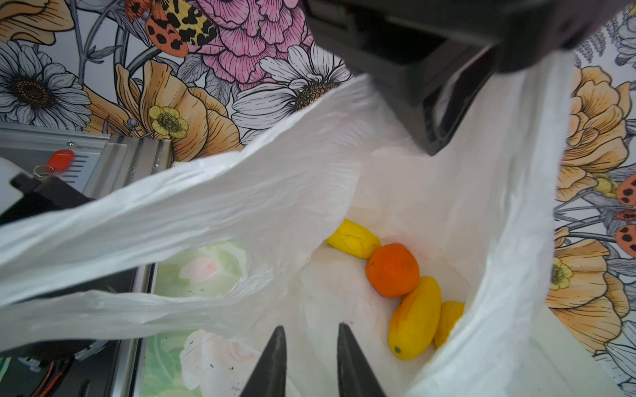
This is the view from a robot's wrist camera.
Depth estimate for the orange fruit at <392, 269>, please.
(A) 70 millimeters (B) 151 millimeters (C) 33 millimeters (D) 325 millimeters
D
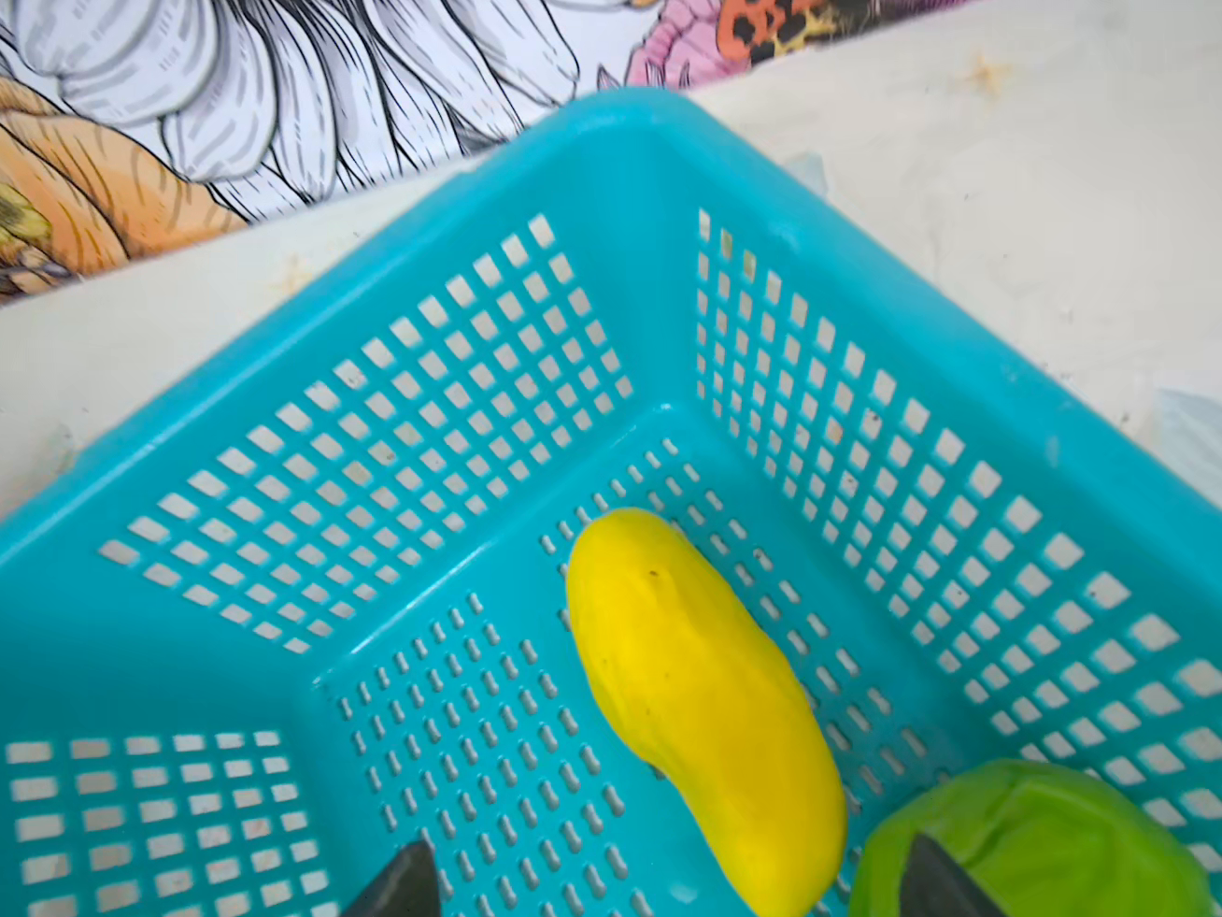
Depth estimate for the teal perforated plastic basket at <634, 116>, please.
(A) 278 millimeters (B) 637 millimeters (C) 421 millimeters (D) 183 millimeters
D
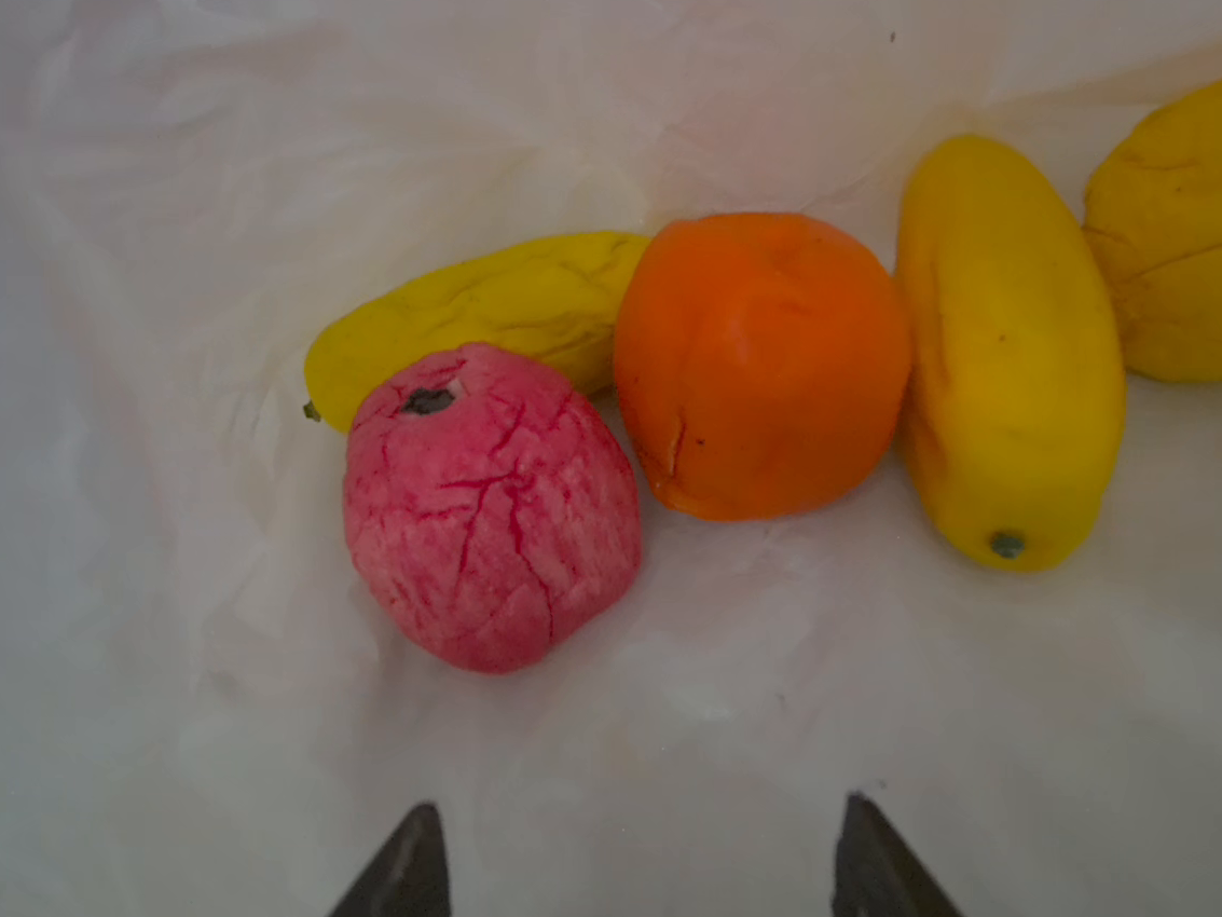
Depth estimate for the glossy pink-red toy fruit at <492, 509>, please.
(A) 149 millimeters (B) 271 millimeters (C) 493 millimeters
A
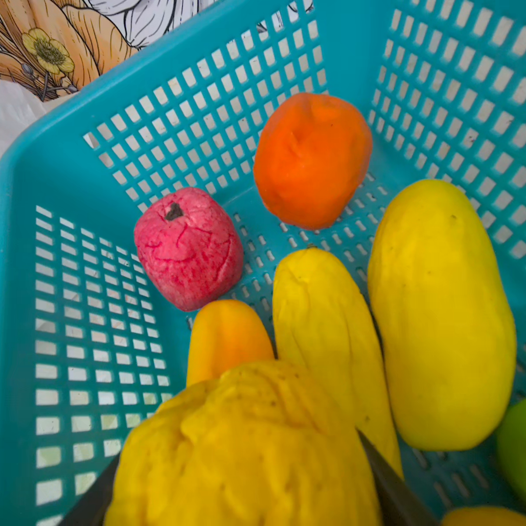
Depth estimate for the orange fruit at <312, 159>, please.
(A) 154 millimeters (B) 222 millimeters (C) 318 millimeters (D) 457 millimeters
A
